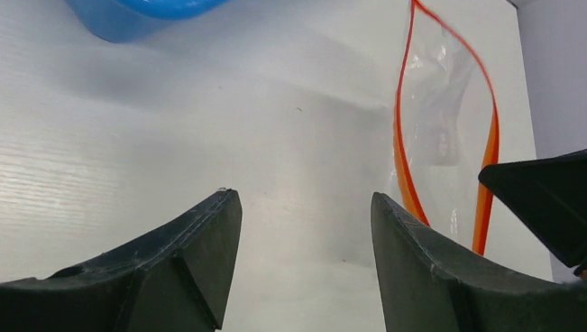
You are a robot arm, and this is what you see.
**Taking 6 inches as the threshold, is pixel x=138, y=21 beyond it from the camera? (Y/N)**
Y

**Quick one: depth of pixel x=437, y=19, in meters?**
0.607 meters, roughly.

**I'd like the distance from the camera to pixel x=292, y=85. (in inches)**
16.3 inches.

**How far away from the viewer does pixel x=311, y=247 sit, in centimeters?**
Depth: 39.4 centimeters.

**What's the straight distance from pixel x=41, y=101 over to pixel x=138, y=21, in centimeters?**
Somewhere around 9.0 centimeters.

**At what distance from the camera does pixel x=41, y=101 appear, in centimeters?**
28.3 centimeters.

